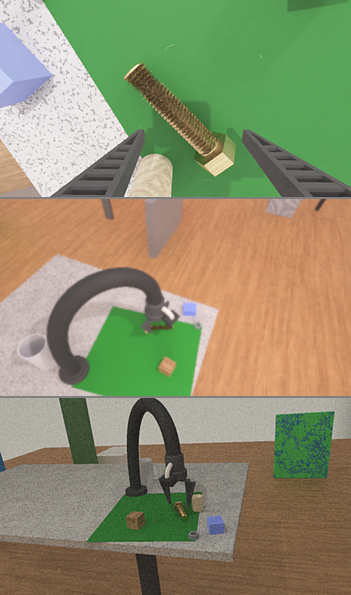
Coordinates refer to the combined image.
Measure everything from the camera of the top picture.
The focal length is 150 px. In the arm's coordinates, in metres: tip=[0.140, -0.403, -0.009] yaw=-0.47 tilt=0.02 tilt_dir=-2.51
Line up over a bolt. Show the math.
Bolt: pixel (175, 113)
Spot straight below the gripper: (191, 126)
Offset right in the picture ≈ -0.013 m
Offset up in the picture ≈ 0.012 m
Picture right, in the arm's axes = (cos(yaw), sin(yaw)) = (cos(-0.47), sin(-0.47)) = (0.892, -0.453)
Picture up, in the arm's axes = (-sin(yaw), cos(yaw)) = (0.453, 0.892)
Move = offset right · picture right + offset up · picture up = -0.013 · (0.892, -0.453) + 0.012 · (0.453, 0.892) = (-0.006, 0.017) m
Goal = tip + move = (0.140, -0.403) + (-0.006, 0.017) = (0.134, -0.386) m
Length of the move = √((-0.006)² + 0.017²) = 0.018 m
Lined up to begin with (within 0.02 m)? 0.018 < 0.02, so yes
